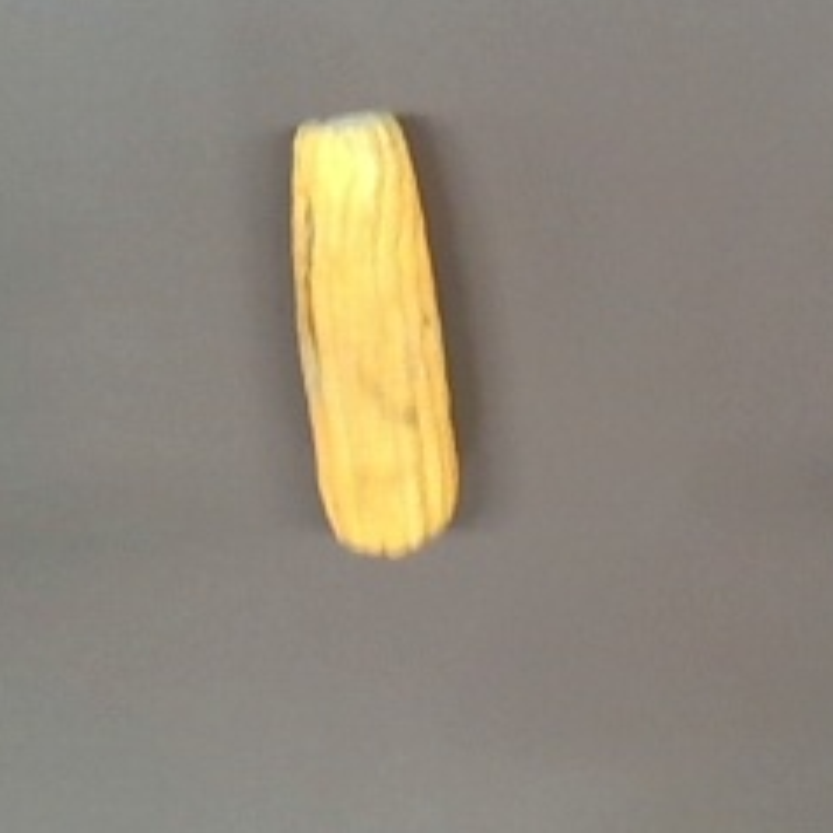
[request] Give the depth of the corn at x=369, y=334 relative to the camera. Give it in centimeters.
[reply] 45.7 cm
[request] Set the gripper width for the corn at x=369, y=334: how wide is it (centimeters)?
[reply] 4.9 cm
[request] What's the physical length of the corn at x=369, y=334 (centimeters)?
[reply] 15.4 cm
